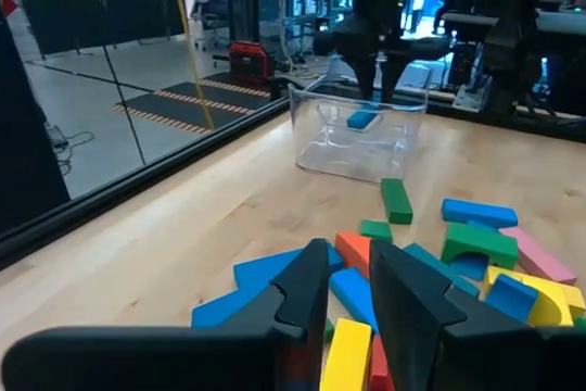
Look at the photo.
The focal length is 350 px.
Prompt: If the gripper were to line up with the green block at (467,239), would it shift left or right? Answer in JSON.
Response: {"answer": "right"}

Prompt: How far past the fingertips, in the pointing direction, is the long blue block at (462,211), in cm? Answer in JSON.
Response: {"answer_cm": 25.5}

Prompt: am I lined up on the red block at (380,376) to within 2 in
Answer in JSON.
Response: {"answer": false}

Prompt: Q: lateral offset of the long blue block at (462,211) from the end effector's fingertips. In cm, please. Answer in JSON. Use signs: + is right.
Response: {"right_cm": 15.1}

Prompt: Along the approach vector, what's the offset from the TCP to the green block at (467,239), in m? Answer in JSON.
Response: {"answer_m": 0.186}

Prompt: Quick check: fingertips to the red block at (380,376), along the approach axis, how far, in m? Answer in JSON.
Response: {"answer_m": 0.065}

